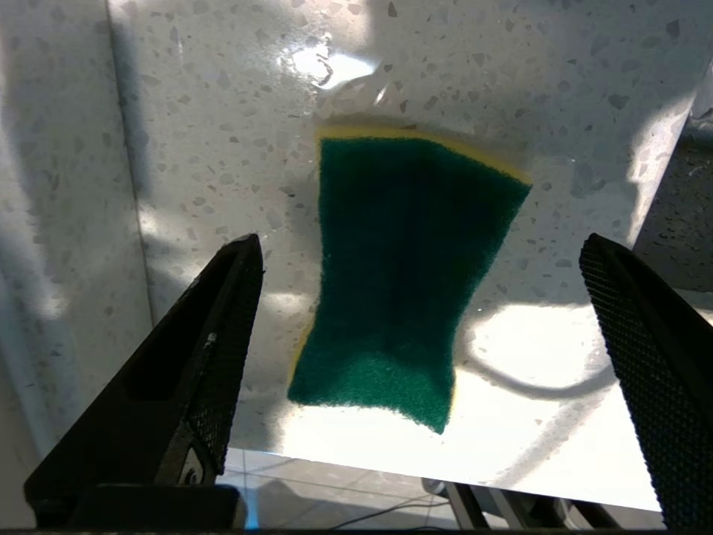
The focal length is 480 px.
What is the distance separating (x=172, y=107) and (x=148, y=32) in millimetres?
20

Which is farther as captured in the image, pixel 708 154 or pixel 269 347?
pixel 708 154

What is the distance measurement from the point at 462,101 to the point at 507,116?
13 mm

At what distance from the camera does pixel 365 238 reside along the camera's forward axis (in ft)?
0.449

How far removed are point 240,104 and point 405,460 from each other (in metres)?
0.151

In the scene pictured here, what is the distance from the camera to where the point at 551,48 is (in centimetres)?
12.2

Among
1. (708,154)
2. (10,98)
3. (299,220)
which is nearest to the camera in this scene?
(10,98)

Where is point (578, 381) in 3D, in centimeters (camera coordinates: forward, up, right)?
(16.8, -4.1, 7.9)

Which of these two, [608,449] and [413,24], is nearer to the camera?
[413,24]

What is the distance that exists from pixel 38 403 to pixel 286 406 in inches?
3.28

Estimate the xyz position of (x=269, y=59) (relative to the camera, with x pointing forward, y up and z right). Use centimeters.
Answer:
(13.5, 5.7, -2.4)

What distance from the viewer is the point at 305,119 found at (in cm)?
14.2

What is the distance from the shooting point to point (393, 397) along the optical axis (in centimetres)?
17.8

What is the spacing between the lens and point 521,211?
0.143 m

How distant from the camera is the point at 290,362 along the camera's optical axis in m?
0.185

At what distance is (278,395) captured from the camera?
0.194 metres

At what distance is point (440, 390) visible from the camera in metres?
0.172

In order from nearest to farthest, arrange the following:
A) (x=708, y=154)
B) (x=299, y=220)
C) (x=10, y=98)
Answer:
(x=10, y=98)
(x=299, y=220)
(x=708, y=154)

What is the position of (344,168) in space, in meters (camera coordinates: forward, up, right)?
(0.125, 0.025, -0.003)

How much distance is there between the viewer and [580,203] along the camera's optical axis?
13.8 cm

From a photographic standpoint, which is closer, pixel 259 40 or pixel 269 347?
pixel 259 40

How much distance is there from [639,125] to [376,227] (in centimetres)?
7.6

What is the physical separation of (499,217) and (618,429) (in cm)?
10.7
